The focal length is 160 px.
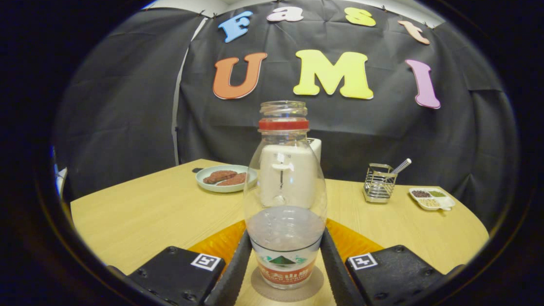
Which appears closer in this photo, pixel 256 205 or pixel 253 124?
pixel 256 205

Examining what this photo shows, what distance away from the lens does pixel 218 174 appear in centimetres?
49.5

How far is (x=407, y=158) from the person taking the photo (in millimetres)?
471

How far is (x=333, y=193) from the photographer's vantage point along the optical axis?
36.9cm

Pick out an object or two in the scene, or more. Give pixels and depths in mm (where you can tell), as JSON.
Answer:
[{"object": "orange mat", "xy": [217, 243], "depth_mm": 93}, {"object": "pale wooden table", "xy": [140, 216]}, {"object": "thin round brownish coaster", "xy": [266, 292]}]

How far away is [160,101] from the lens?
81.6cm

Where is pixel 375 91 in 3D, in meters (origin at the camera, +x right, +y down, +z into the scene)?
(0.407, -0.292, 0.496)

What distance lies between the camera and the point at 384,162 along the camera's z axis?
20.29 inches

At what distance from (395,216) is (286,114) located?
34.8cm

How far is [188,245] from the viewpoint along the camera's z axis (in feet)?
0.671

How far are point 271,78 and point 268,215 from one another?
732mm

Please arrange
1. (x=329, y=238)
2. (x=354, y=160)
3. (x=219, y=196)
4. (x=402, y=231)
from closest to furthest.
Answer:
(x=329, y=238) < (x=402, y=231) < (x=219, y=196) < (x=354, y=160)

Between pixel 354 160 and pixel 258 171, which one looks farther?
pixel 354 160

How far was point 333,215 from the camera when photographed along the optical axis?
0.285 meters

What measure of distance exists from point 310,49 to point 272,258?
829 millimetres

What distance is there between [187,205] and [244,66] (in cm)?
78.2

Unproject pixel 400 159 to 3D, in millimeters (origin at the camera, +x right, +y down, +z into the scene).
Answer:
(508, 22, 487)

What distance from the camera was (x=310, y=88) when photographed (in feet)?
1.976
